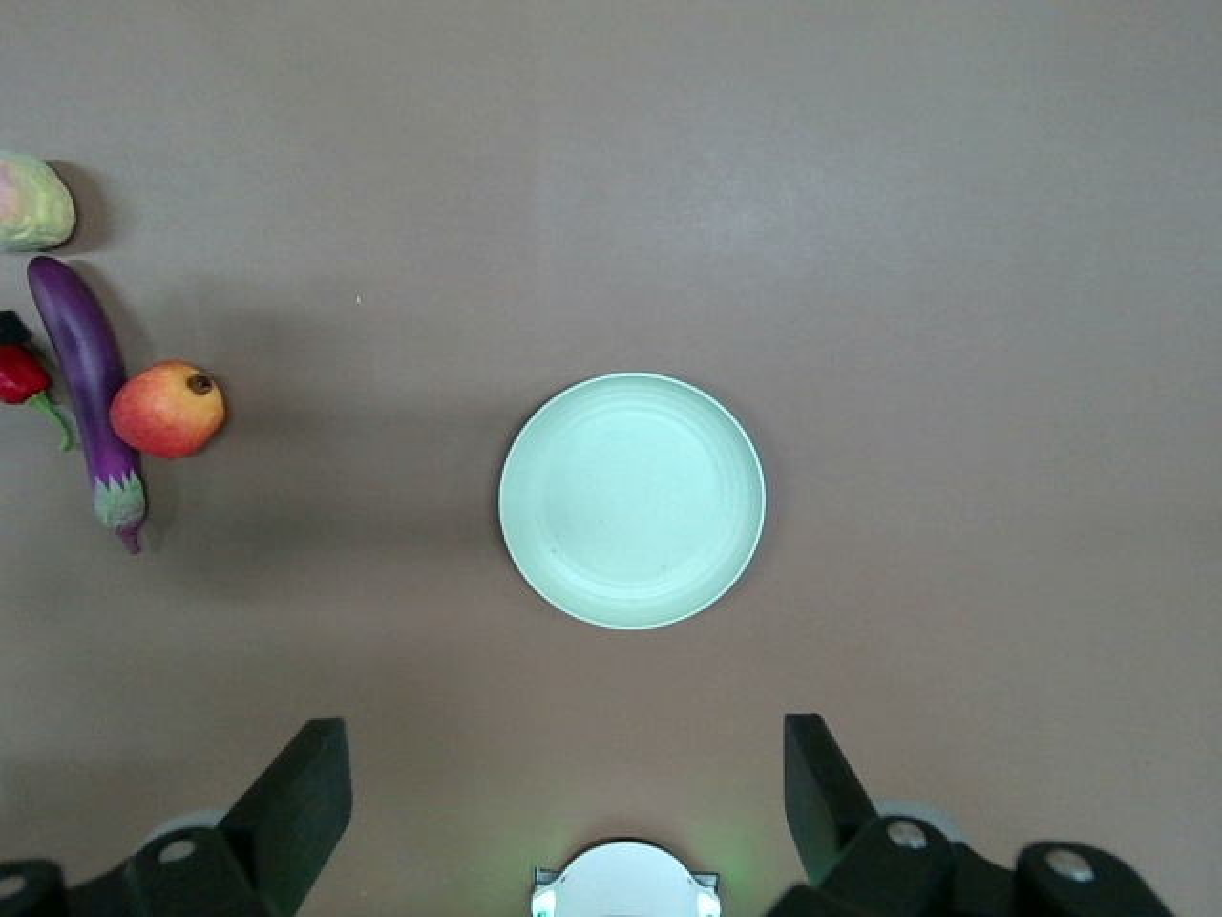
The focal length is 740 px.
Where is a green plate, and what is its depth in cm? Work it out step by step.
Position in the image: (632, 501)
Opposite edges: (499, 501), (764, 501)
Apparent span = 764 - 499 = 265 px
True span ≈ 22.4 cm
Distance from the camera = focal length * true span / apparent span = 740 * 22.4 / 265 = 62.6 cm
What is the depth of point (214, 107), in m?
0.577
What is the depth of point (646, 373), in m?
0.609
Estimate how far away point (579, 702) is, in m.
0.691
